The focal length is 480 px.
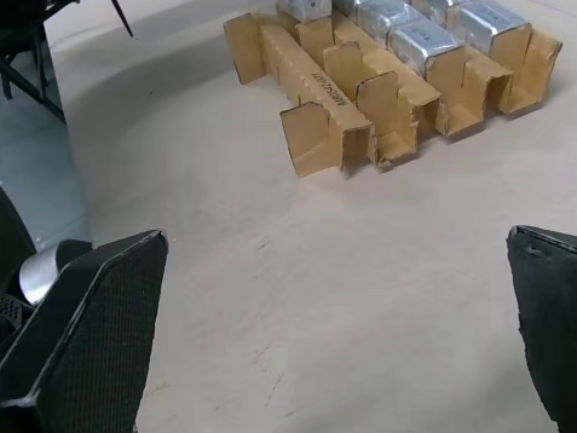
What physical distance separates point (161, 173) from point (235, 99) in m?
0.089

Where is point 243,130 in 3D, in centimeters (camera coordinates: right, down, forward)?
(-3.2, -6.1, 33.8)

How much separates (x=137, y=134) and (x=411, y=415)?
10.67 inches

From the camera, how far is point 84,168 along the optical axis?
0.340 m

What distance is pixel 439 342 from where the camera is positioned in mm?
206

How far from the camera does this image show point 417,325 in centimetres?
21.2

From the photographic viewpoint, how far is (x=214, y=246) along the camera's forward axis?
0.266m

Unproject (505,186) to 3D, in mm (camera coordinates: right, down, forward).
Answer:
(116, -16, 257)

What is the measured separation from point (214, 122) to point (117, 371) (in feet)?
0.964

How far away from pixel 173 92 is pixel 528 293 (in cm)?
34.8

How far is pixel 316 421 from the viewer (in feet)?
0.641

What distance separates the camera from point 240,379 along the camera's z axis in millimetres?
213

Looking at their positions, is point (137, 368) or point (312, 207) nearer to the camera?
point (137, 368)

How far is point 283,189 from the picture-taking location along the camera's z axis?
0.941 ft

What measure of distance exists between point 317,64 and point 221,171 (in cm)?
10.8

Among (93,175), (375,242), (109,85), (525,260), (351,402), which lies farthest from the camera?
(109,85)

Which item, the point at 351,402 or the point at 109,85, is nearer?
the point at 351,402

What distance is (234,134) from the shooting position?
33.5 cm

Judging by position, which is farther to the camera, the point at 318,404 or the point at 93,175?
the point at 93,175

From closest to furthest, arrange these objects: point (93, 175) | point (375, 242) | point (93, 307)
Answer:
1. point (93, 307)
2. point (375, 242)
3. point (93, 175)

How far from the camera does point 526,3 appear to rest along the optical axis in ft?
1.284

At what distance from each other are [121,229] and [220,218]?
0.206 feet

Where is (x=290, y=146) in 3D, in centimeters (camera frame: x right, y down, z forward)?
(0.1, -4.1, 28.3)
